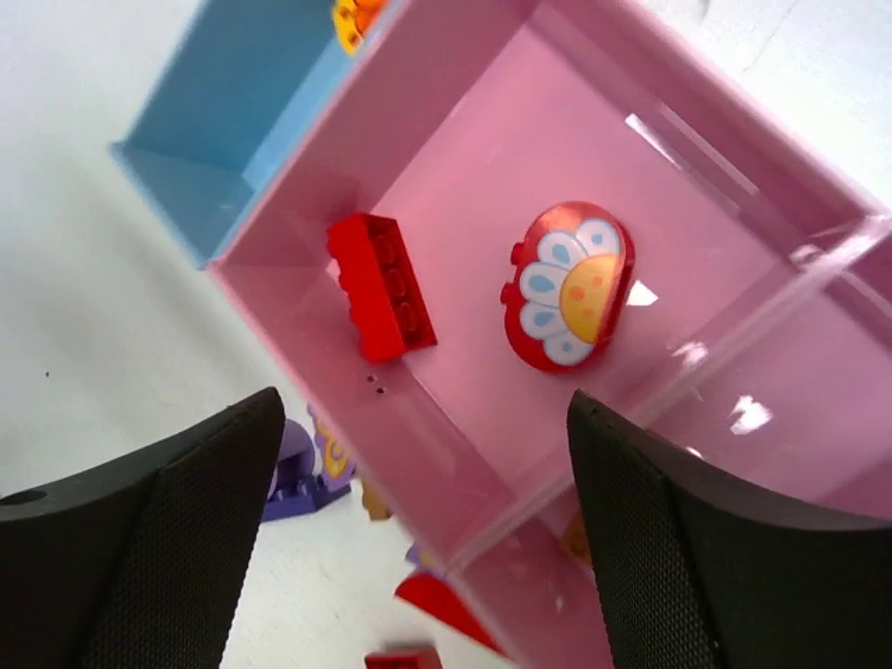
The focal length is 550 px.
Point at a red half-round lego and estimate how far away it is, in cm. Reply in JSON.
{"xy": [574, 258], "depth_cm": 19.8}
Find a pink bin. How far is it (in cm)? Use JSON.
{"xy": [488, 112], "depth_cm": 23.9}
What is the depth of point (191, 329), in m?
0.326
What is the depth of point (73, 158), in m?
0.356
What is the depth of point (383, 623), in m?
0.290
